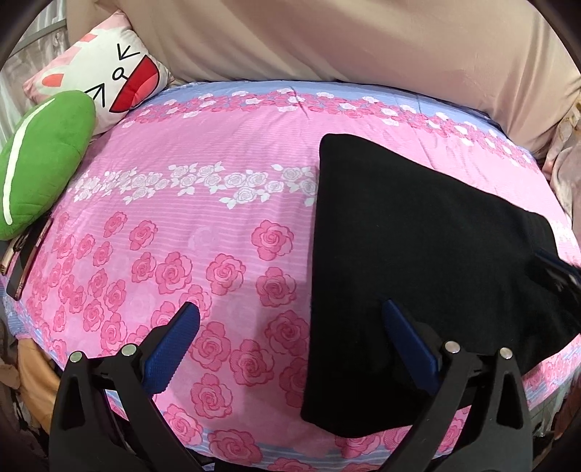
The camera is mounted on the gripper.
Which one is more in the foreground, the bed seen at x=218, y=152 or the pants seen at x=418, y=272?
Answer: the pants
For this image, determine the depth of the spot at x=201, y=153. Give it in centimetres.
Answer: 28.1 cm
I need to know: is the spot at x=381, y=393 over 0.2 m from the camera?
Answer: no
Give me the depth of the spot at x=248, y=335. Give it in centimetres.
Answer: 14.6 cm
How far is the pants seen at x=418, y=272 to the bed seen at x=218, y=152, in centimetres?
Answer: 27.2 cm
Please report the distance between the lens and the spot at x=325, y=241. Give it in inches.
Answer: 6.0 in
